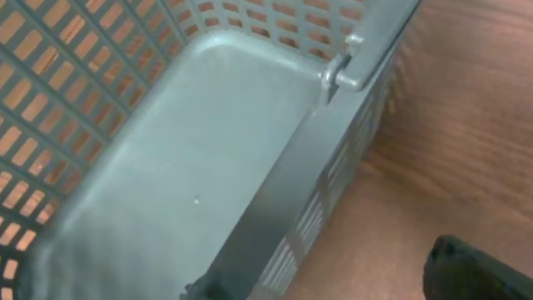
The gripper's remaining advance to be level with the grey plastic lattice basket @ <103, 110> is 333 millimetres.
The sideways correction needed to align the end effector with the grey plastic lattice basket @ <103, 110> is 105 millimetres to the left.
